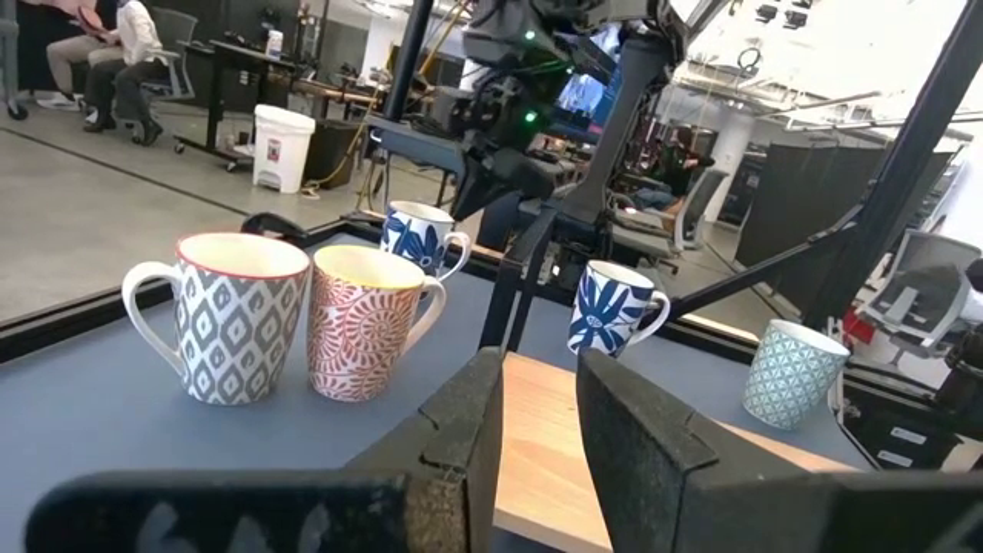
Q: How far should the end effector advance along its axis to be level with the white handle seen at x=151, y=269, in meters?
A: Close to 0.193 m.
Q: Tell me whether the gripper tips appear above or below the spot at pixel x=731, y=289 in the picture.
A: The gripper tips appear below the spot at pixel x=731, y=289 in the picture.
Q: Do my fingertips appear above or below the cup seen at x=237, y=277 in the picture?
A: The fingertips appear below the cup seen at x=237, y=277 in the picture.
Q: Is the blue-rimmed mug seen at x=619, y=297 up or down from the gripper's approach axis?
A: Move the gripper down.
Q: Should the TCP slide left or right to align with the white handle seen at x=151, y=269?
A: Pretty sure it's left.
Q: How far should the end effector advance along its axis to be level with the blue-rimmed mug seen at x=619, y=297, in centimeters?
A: Still 39.7 cm.
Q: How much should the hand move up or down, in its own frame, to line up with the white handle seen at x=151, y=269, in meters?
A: Go 0.042 m down.
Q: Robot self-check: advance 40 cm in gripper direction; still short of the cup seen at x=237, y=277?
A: no
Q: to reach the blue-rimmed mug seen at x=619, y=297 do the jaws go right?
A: yes
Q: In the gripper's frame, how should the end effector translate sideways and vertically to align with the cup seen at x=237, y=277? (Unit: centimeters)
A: Move 17.0 cm to the left and 4.6 cm down.
